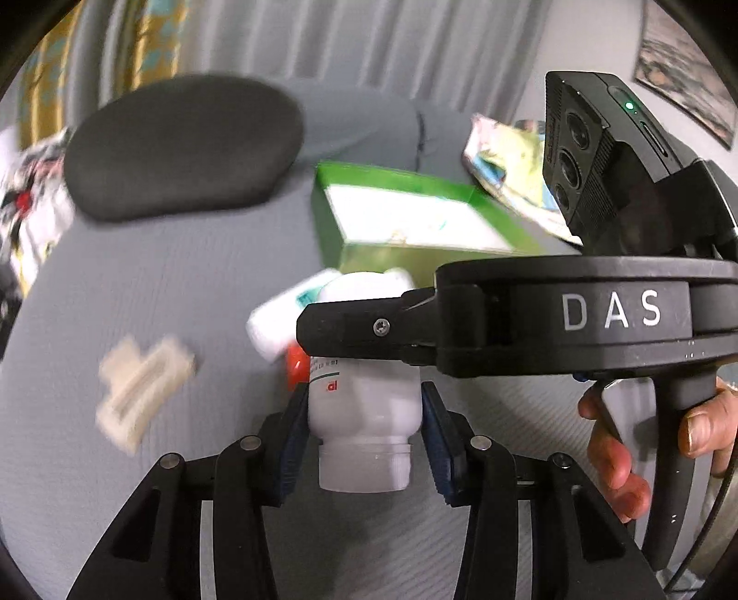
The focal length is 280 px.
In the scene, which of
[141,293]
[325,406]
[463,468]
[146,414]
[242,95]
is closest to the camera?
[463,468]

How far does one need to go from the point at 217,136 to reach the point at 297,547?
0.451m

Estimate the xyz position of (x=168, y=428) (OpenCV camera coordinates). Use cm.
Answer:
(-13.6, 7.7, 14.9)

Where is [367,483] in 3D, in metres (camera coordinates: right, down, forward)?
(0.000, 0.055, 0.081)

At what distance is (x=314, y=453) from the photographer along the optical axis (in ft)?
0.556

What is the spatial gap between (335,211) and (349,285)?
0.523 feet

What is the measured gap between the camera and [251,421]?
0.569ft

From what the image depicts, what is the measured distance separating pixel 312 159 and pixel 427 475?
1.884 ft

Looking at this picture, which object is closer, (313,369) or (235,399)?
(313,369)

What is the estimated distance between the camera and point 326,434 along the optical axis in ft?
0.291

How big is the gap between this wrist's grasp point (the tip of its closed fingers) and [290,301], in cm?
10.7

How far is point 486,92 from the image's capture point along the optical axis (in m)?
0.978

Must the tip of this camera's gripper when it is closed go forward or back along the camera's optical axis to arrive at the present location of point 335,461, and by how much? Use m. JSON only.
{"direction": "back", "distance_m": 0.045}

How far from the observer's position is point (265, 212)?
365mm

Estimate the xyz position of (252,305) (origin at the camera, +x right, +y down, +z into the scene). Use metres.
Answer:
(-0.103, -0.009, 0.245)

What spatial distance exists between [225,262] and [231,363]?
0.426 ft

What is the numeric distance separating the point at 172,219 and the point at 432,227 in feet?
1.179

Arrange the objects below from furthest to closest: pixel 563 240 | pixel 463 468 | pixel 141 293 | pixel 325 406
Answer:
1. pixel 563 240
2. pixel 141 293
3. pixel 325 406
4. pixel 463 468

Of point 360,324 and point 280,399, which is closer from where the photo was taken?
point 360,324

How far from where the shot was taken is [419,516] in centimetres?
14.9

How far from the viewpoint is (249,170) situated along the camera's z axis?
321 millimetres

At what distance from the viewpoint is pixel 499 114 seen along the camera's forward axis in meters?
1.089

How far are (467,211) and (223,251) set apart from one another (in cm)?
38.8

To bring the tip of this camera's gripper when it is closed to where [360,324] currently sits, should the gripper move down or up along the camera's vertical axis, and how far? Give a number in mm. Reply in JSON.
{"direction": "up", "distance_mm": 32}

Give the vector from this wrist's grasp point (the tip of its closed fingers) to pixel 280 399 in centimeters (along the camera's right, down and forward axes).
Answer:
(-6.2, 2.5, 6.0)

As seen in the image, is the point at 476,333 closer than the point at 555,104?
Yes

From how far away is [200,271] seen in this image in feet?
0.844
